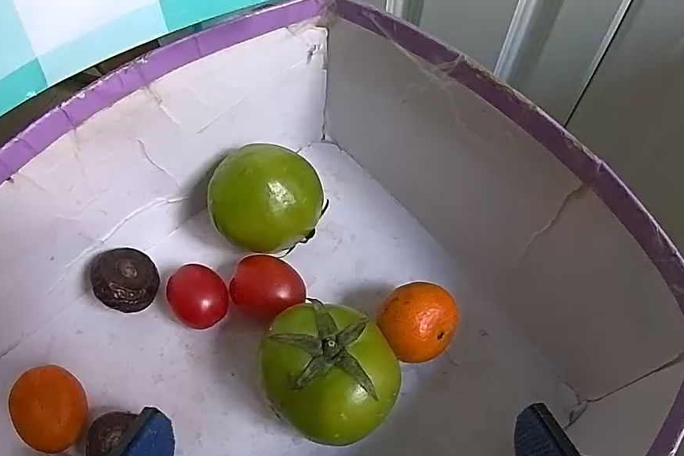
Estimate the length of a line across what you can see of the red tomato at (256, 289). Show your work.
True size ≈ 3.3 cm
Endpoints: (233, 302), (294, 269)
Size in the image = sqrt((294 - 233)^2 + (302 - 269)^2) = 69 px
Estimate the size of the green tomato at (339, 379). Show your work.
True size ≈ 6.0 cm
Endpoints: (272, 323), (385, 418)
Size in the image = sqrt((385 - 272)^2 + (418 - 323)^2) = 148 px
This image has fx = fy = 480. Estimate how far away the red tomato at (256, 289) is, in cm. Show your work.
Depth = focal length * true size / size in the image = 480 * 3.3 / 69 = 23.0 cm
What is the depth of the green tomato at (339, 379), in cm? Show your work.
Depth = focal length * true size / size in the image = 480 * 6.0 / 148 = 19.5 cm
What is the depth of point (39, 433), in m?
0.18
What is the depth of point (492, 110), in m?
0.20
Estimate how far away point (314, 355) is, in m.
0.18
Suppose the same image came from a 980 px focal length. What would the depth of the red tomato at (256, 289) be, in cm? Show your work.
Depth = focal length * true size / size in the image = 980 * 3.3 / 69 = 46.9 cm
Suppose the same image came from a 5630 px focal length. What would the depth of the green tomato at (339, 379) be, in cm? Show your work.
Depth = focal length * true size / size in the image = 5630 * 6.0 / 148 = 228.2 cm
